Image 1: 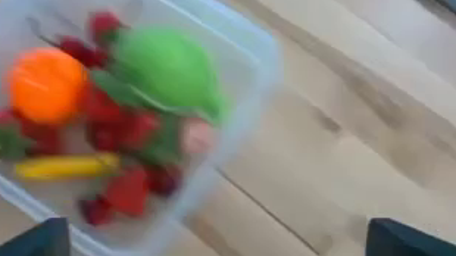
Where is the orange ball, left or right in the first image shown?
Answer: left
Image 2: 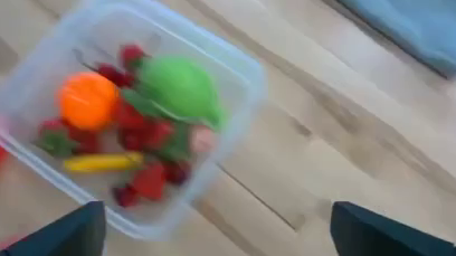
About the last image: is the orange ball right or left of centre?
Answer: left
